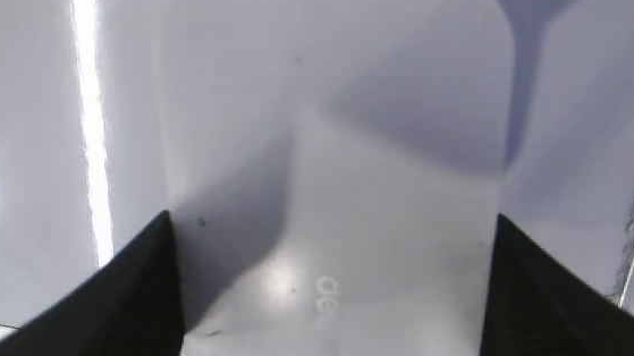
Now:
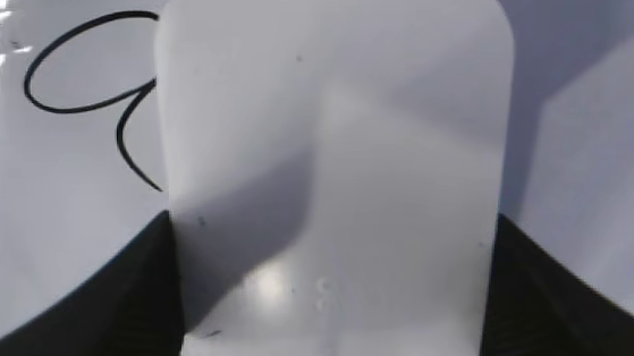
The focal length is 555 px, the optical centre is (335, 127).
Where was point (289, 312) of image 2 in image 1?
moved
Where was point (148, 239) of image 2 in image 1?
on the gripper
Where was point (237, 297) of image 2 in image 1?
moved
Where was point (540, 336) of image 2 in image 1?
on the gripper
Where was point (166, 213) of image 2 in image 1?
on the gripper
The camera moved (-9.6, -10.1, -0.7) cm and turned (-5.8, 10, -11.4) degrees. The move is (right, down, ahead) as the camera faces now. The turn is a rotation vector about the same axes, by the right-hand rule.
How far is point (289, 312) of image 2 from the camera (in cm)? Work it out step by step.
Same point in image 1: it moved, so can't triangulate
Estimated depth ~ 11.5 cm
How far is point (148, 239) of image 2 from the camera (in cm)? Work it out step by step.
Same point in image 1: it moves with the camera, so can't triangulate
Estimated depth ~ 10.2 cm
